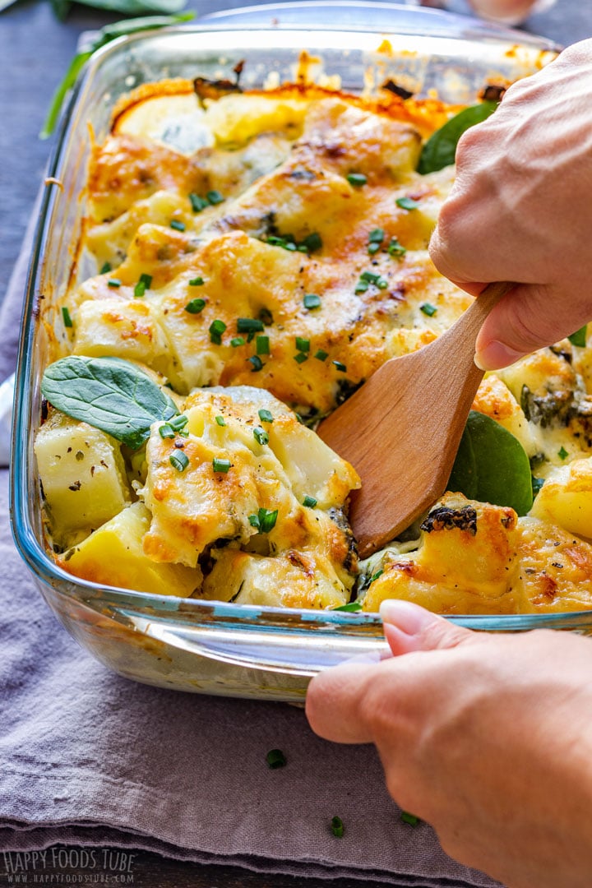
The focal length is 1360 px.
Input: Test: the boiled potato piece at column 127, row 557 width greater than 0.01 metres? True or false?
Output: True.
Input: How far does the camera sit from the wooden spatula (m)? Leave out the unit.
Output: 0.443
